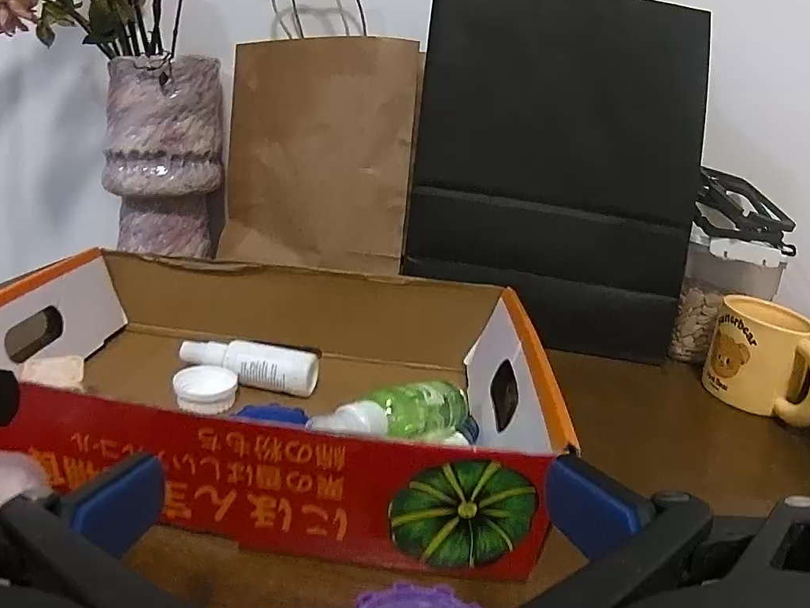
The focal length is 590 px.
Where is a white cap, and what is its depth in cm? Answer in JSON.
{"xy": [204, 389], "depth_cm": 35.5}
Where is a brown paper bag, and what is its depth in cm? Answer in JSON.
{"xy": [322, 112], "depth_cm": 56.0}
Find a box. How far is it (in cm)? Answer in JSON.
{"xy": [261, 486], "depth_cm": 23.1}
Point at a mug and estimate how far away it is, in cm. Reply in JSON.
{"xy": [764, 354], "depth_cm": 38.8}
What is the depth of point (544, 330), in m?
0.513
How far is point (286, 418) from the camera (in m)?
0.326
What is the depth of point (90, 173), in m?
0.722
